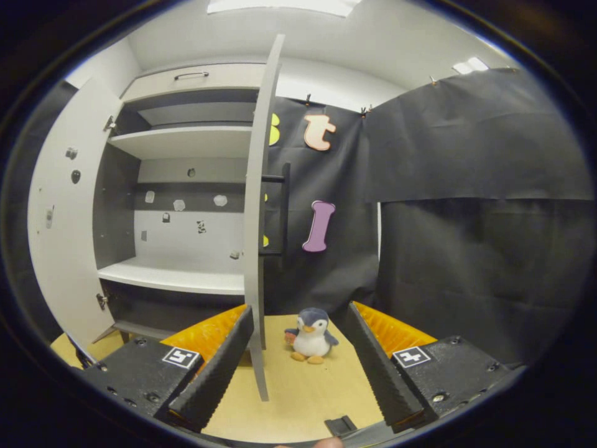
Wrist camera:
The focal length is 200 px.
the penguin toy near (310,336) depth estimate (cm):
60.4
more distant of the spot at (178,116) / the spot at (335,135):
spot at (335,135)
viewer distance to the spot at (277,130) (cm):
104.2
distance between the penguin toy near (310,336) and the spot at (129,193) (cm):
90.3
